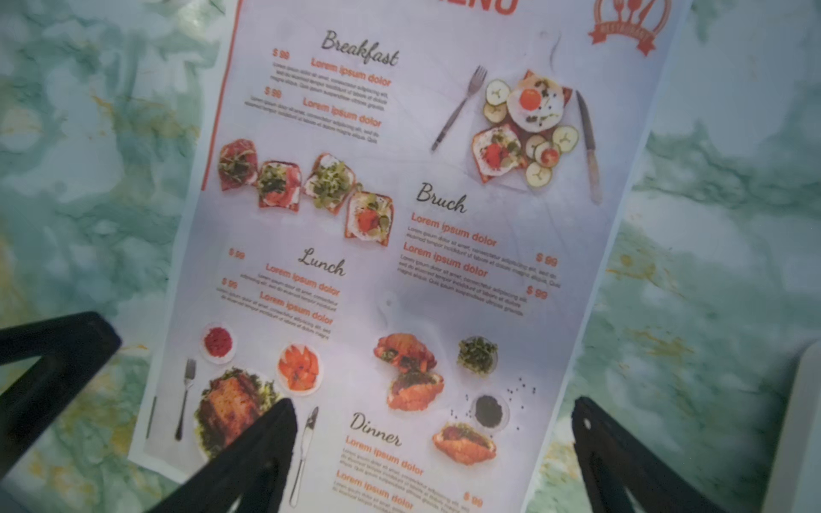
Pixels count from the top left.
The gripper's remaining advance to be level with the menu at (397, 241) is 6.5 cm.
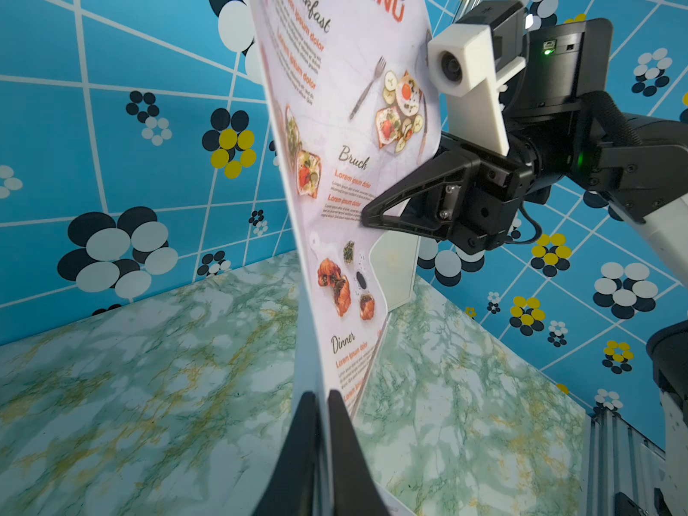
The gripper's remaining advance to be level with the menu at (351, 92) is 13.2 cm.
